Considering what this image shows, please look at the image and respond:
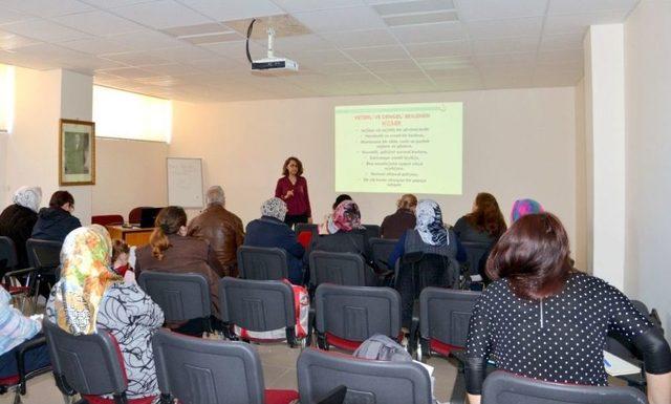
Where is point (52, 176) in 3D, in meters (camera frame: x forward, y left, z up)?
(6.59, 3.67, 0.33)

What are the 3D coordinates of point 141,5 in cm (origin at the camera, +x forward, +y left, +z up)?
(404, 155, 156)

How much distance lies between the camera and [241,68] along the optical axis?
21.0ft

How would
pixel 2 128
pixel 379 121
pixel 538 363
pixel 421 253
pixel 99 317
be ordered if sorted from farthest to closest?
pixel 379 121
pixel 2 128
pixel 421 253
pixel 99 317
pixel 538 363

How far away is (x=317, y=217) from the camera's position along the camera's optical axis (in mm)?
8875

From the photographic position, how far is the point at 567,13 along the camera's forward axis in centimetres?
415

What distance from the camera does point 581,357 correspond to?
4.93 ft

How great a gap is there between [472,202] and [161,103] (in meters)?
6.04

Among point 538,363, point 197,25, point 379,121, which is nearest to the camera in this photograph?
point 538,363

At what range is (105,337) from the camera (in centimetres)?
203

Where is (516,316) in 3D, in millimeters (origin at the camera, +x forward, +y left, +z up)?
(1556, -555, -351)

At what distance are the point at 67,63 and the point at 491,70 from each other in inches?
206

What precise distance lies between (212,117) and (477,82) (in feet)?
16.2

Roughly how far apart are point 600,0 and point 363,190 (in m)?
5.10

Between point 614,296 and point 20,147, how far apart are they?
24.5ft

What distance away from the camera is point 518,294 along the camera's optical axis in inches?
60.8

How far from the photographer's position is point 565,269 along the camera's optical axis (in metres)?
1.50

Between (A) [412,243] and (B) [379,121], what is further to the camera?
(B) [379,121]

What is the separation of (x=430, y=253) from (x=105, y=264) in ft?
6.66

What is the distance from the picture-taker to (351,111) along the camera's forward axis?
8484mm

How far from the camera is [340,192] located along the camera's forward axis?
8742 millimetres

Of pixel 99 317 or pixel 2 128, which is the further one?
pixel 2 128

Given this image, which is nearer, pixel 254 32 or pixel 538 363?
pixel 538 363
